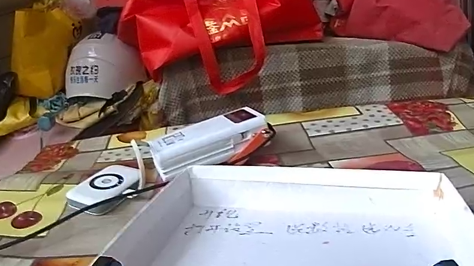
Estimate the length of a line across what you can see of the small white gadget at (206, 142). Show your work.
Actual span ≈ 14.8 cm
Opposite edges: (153, 161), (266, 122)
Span in pixels = √((266 − 153)² + (161 − 122)²) = 120 px
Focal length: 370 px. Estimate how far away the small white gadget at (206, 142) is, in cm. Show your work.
Distance from the camera = focal length × actual span / span in pixels = 370 × 14.8 / 120 = 45.6 cm
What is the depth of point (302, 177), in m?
0.341
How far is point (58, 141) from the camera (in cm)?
70.3
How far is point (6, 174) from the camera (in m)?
0.678
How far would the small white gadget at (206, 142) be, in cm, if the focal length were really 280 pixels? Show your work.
Distance from the camera = focal length × actual span / span in pixels = 280 × 14.8 / 120 = 34.5 cm
